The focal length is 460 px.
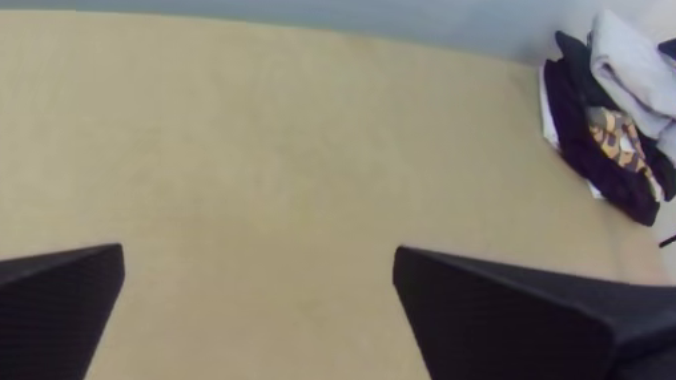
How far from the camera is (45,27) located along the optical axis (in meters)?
0.353

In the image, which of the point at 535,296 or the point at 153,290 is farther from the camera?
the point at 153,290

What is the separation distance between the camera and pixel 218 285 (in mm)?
342

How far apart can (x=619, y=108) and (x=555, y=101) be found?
0.112 metres

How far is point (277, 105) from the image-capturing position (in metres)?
0.446

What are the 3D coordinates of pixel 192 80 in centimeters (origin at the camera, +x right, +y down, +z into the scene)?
(-13.7, -10.4, 41.0)

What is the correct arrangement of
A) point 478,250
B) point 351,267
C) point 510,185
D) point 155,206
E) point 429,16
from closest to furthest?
point 155,206, point 351,267, point 478,250, point 510,185, point 429,16

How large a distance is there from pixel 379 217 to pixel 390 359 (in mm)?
138

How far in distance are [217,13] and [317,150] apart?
0.302 m

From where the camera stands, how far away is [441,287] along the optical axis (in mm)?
94

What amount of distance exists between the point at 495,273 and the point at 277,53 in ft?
1.443

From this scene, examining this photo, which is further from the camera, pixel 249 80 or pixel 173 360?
pixel 249 80

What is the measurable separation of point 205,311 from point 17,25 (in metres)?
0.321

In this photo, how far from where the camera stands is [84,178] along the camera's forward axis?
1.054ft

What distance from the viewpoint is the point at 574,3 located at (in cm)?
83.3

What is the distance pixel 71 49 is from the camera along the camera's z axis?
0.358 meters

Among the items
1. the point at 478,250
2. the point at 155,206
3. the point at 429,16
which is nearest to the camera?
the point at 155,206

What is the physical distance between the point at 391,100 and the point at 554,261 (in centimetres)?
30.3

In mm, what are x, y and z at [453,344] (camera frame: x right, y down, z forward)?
(24, 31, 88)

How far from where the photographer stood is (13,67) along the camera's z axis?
32.2cm

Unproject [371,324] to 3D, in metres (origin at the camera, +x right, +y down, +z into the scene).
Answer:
(0.032, 0.119, 0.392)

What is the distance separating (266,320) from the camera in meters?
0.349

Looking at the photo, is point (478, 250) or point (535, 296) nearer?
point (535, 296)
